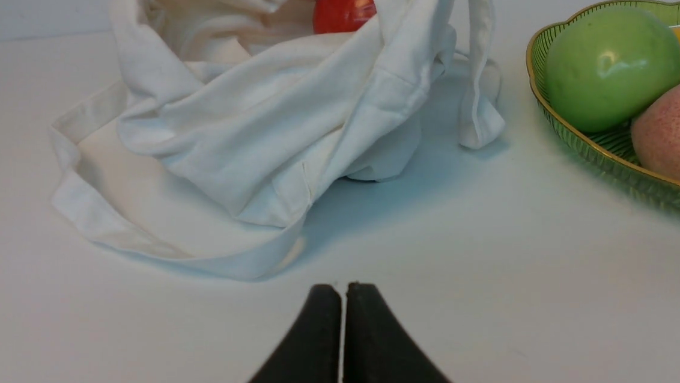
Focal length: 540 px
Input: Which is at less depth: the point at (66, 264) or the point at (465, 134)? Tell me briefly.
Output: Closer: the point at (66, 264)
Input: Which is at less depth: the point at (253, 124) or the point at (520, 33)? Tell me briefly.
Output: Closer: the point at (253, 124)
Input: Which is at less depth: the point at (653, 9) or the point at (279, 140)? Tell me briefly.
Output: Closer: the point at (279, 140)
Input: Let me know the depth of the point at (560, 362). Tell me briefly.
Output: Close to 253 mm.
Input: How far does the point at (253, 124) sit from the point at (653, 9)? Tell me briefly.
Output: Somewhere around 348 mm.
